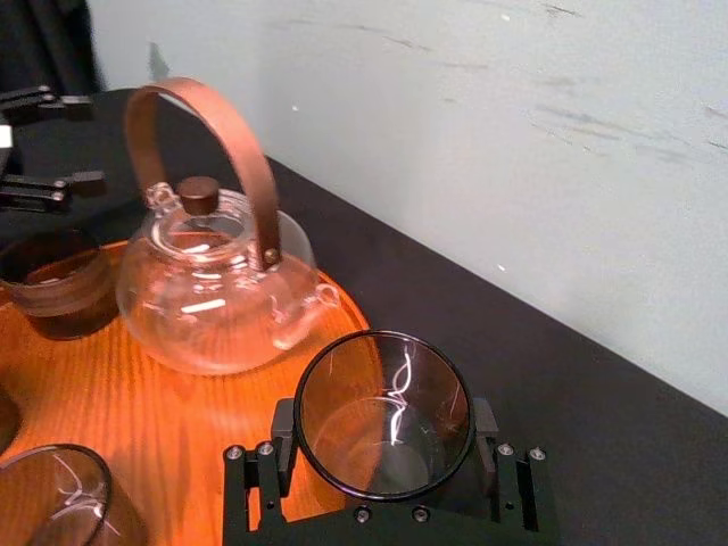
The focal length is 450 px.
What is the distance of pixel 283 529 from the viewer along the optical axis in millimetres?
122

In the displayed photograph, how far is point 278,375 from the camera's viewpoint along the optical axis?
32.7 centimetres

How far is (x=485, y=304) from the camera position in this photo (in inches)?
15.74

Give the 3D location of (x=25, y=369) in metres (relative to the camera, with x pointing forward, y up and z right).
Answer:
(0.321, -0.065, -0.247)

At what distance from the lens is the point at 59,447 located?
0.214m

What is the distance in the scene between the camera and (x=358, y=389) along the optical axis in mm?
204

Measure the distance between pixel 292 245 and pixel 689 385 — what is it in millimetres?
316

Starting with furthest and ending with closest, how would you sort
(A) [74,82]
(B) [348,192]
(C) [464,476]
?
1. (A) [74,82]
2. (B) [348,192]
3. (C) [464,476]

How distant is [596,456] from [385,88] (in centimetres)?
34.3

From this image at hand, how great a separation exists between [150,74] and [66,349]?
1.956ft

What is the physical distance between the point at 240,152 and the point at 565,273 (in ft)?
0.897

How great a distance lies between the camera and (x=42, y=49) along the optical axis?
2.677 ft

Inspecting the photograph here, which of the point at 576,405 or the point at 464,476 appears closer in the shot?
the point at 464,476

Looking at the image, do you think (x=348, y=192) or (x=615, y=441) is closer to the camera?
(x=615, y=441)

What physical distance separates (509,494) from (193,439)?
215mm

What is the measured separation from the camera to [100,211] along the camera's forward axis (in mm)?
486

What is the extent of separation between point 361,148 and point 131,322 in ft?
0.925

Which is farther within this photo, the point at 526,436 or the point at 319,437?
the point at 526,436

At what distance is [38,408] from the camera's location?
0.297 m

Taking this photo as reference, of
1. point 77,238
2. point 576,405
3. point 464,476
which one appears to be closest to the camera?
point 464,476

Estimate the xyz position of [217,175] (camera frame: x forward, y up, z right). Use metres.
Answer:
(0.557, 0.130, -0.185)

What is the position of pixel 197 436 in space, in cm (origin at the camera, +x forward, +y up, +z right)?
(28.9, -10.1, -11.0)

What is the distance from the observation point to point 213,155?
1.975 feet
